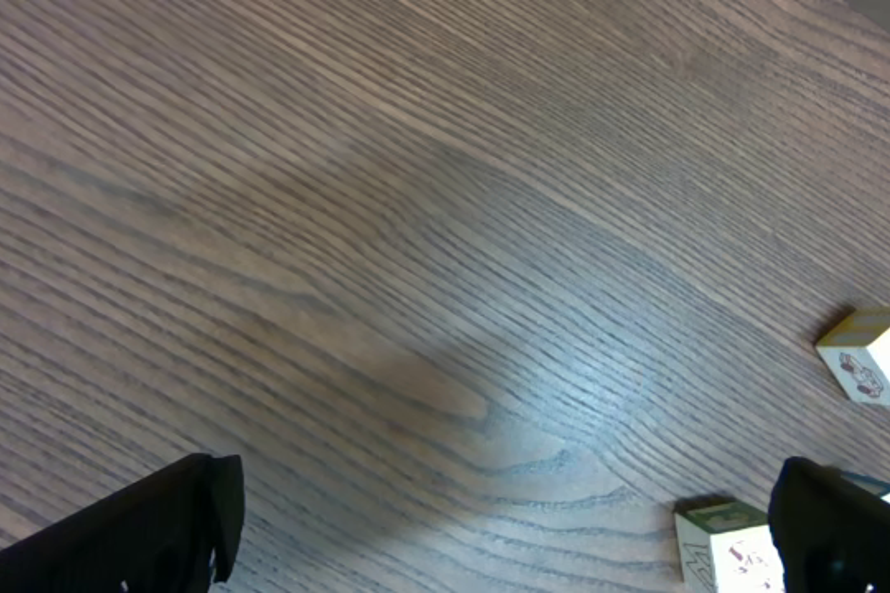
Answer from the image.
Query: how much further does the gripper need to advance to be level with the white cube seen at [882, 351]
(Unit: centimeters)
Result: 11.2 cm
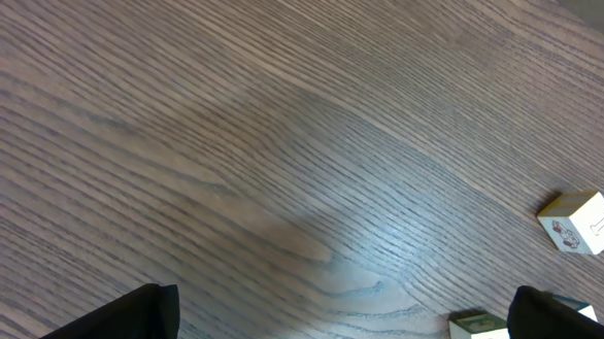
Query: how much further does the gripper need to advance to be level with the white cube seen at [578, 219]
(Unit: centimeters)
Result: 11.2 cm
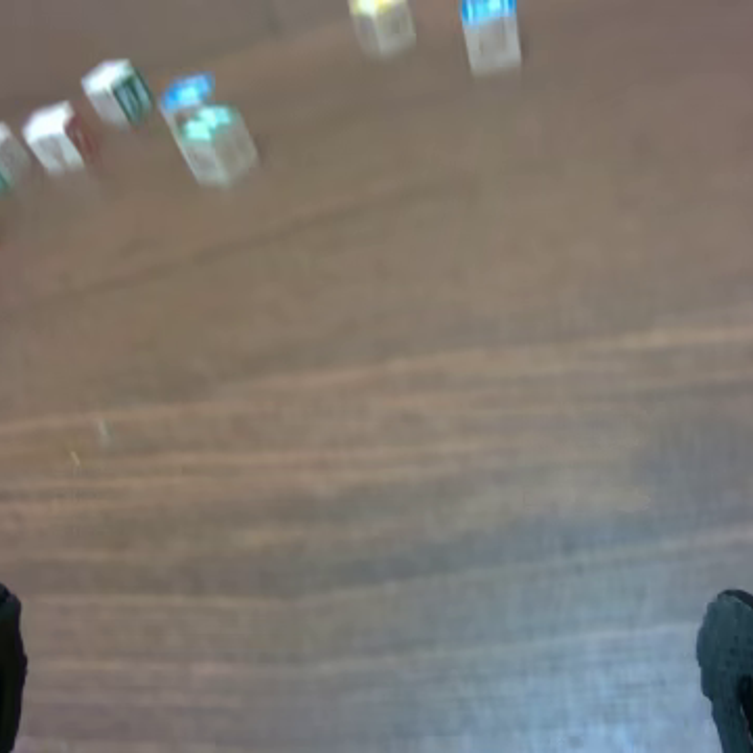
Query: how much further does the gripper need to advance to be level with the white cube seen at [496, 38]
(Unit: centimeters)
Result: 35.0 cm
